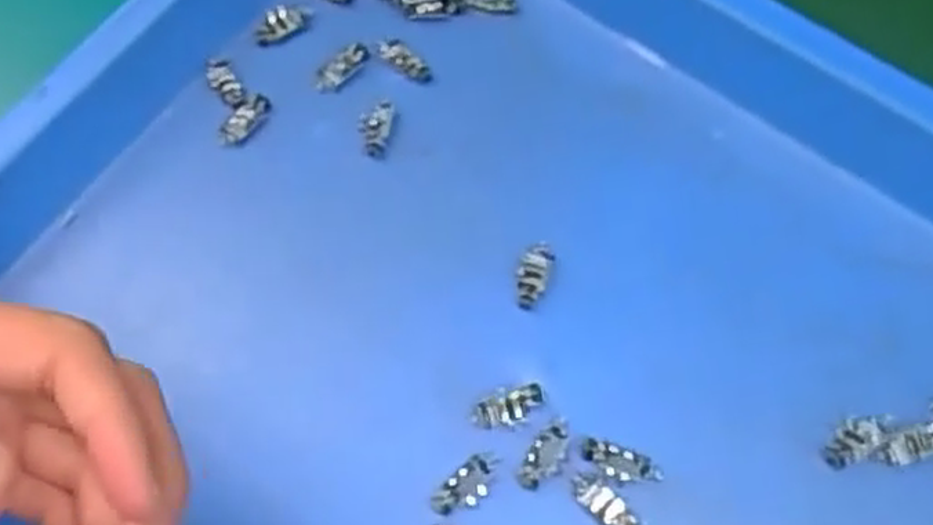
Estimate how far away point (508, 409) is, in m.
0.358
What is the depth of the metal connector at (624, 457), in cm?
35.2
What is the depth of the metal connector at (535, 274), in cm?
38.2
